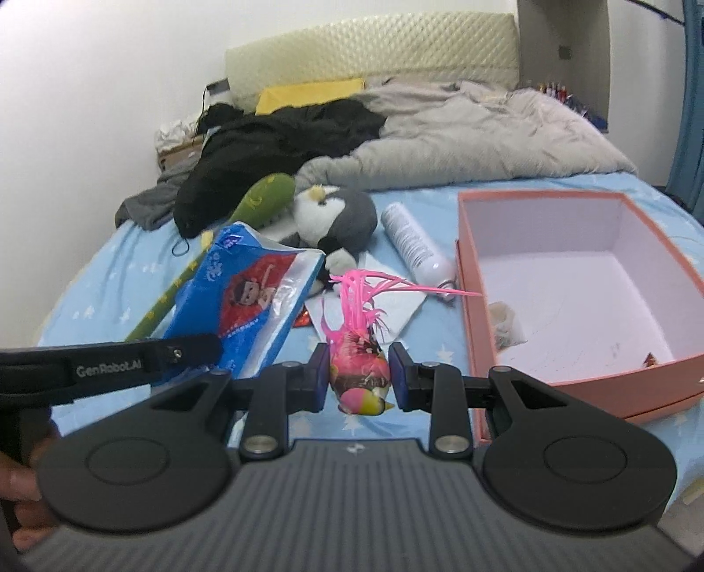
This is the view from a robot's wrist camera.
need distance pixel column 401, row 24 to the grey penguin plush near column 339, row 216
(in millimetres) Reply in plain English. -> They're about 1661 millimetres apart.
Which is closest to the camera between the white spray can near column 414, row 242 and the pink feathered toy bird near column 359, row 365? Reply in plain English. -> Going with the pink feathered toy bird.
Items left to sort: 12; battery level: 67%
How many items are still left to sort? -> 12 items
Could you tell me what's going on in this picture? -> A black gripper holds a colourful toy with pink strands over a bed with a blue starry sheet, where an open box, a plush toy, a white can and rumpled bedding are also lying.
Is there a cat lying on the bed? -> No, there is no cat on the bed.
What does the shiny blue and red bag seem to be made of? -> Thin plastic film
